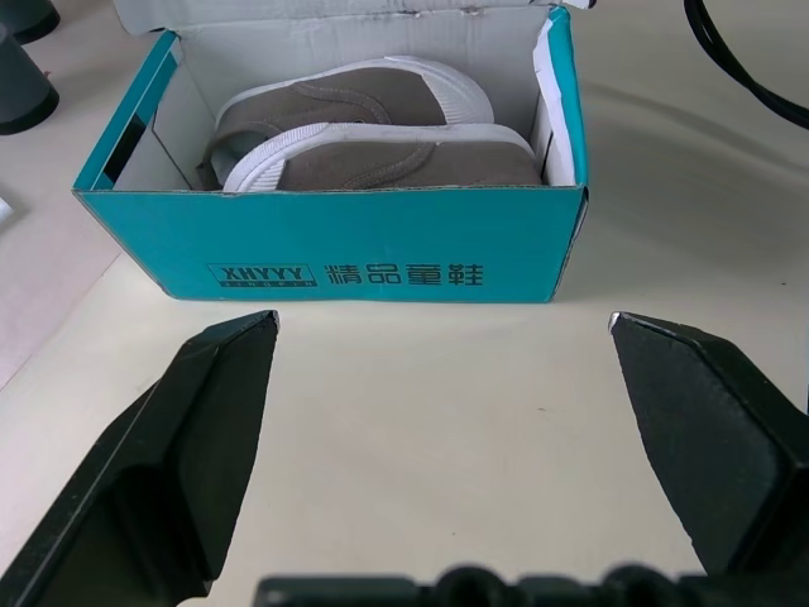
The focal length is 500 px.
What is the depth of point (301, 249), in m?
0.227
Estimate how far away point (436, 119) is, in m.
0.260
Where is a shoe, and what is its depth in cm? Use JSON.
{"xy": [316, 157], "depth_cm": 23.6}
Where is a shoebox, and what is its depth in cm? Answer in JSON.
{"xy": [431, 243], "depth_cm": 21.8}
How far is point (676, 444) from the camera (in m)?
0.080
